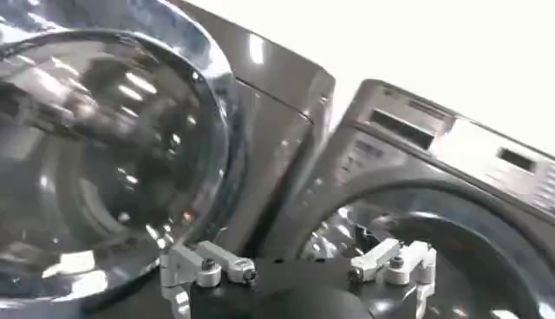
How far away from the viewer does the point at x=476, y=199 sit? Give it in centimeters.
57.8
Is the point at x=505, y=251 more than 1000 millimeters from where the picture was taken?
No
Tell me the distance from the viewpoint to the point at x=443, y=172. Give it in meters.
0.601
